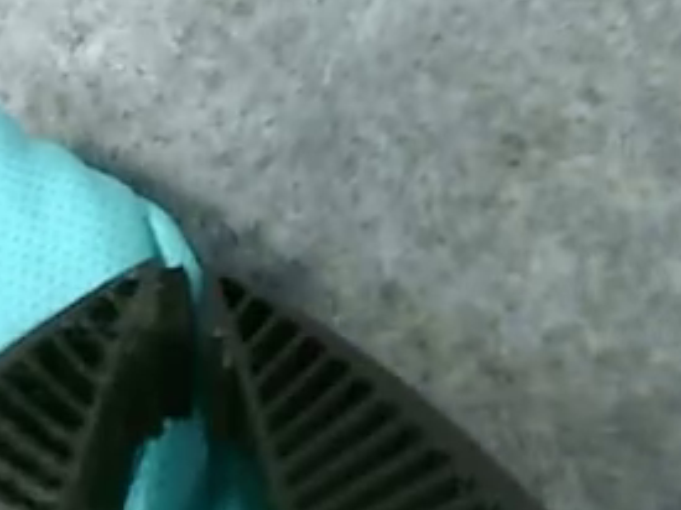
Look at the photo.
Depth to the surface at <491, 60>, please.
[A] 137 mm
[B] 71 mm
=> [A]
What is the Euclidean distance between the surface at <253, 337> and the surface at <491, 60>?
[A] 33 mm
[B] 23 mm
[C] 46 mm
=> [C]
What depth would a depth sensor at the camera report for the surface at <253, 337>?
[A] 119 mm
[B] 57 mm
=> [A]
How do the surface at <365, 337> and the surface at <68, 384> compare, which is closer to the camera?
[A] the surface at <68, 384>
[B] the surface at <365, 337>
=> [A]
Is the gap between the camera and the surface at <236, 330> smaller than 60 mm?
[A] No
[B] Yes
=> [A]
